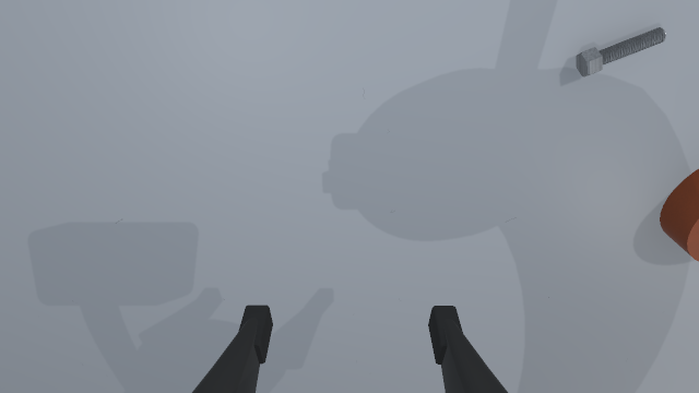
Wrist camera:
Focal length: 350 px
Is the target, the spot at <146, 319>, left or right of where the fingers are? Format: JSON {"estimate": "left"}
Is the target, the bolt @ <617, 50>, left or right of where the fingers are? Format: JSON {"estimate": "right"}
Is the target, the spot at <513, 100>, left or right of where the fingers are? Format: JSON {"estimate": "right"}
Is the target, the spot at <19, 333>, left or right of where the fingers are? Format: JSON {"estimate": "left"}
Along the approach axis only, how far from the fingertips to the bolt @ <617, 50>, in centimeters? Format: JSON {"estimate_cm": 6.8}
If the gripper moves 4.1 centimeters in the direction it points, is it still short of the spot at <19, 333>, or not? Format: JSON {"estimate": true}
